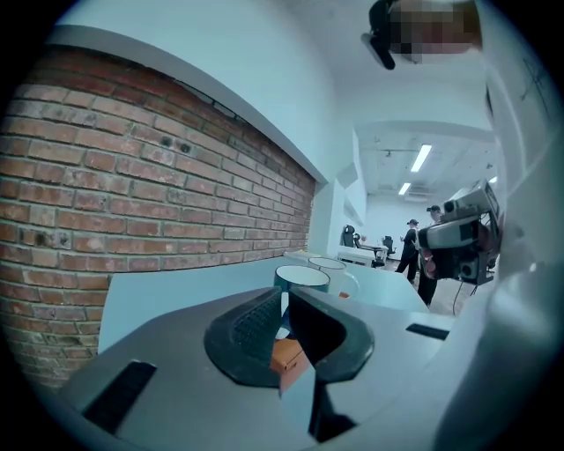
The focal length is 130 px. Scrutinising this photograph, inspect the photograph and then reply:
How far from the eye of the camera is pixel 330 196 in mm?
1111

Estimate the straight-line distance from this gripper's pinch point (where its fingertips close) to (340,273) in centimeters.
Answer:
13.8

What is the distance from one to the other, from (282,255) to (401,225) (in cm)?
462.3

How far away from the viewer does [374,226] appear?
3.980 m

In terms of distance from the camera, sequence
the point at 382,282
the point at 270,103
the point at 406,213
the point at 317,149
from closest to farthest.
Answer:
the point at 270,103, the point at 382,282, the point at 317,149, the point at 406,213

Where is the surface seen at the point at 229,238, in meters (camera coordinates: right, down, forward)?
(-0.240, 0.059, 0.559)

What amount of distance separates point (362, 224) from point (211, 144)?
450.7 centimetres

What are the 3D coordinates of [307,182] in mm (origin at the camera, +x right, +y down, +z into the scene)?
(190, -351, 1068)

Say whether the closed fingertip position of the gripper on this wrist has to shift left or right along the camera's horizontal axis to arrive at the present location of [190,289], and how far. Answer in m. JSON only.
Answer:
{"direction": "left", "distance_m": 0.274}

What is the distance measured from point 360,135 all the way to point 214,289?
6.117ft

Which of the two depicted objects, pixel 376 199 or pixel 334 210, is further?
pixel 376 199

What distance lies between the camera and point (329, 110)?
1.011m

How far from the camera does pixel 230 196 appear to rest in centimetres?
54.1

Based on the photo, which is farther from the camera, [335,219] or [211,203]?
[335,219]

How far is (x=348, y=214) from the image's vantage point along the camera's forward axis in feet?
8.778

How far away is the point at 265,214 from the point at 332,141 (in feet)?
3.291

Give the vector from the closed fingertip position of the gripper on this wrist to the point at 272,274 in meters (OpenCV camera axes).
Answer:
(-0.058, 0.163, 0.450)

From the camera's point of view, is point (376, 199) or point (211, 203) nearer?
point (211, 203)

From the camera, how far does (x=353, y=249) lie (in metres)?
1.713

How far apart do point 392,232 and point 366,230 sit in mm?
882

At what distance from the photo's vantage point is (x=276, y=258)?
0.818 m

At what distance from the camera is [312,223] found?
1.183 m

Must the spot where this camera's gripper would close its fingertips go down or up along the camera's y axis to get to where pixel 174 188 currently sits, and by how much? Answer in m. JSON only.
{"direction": "up", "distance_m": 0.175}

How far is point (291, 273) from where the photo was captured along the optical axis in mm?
173

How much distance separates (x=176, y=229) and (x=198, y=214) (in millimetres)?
95

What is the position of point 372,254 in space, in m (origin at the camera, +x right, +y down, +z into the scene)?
(1.086, 0.362, 1.452)

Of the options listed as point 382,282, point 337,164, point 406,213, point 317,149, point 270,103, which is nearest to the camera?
point 270,103
